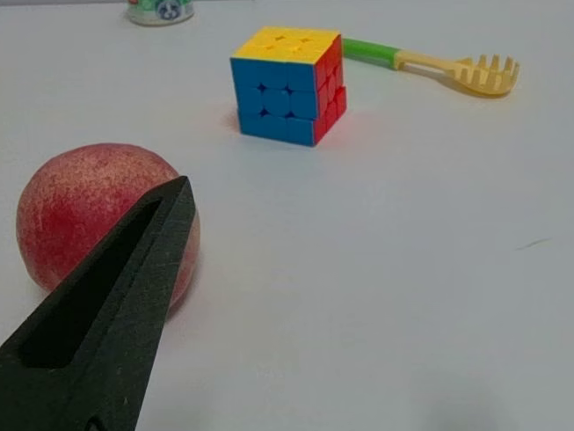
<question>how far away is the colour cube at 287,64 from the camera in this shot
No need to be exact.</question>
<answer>I'd estimate 34 centimeters.</answer>
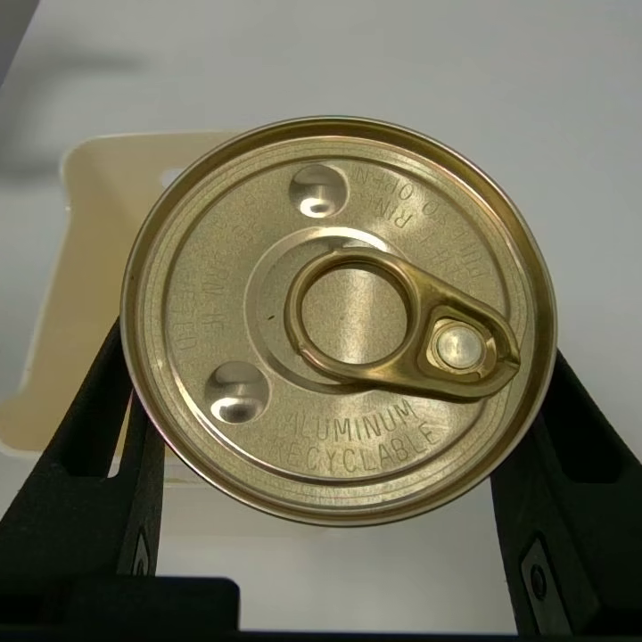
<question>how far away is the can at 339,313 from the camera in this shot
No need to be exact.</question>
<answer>I'd estimate 9 centimeters.</answer>
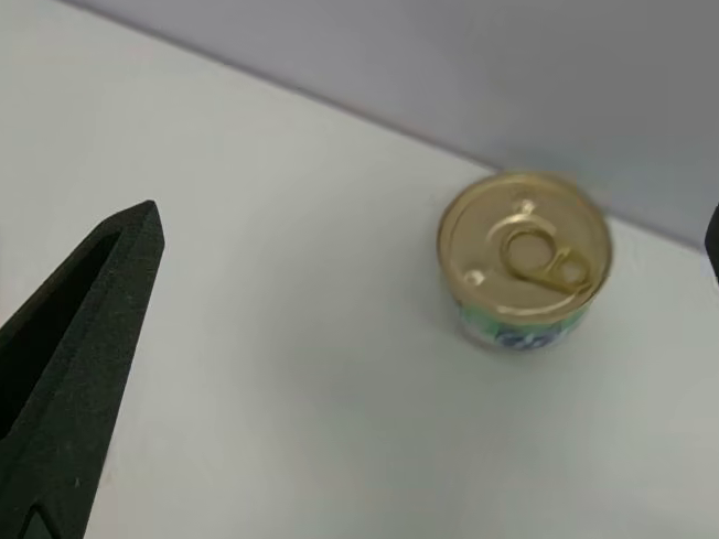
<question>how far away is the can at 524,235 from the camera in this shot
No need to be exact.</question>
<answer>I'd estimate 28 centimeters.</answer>
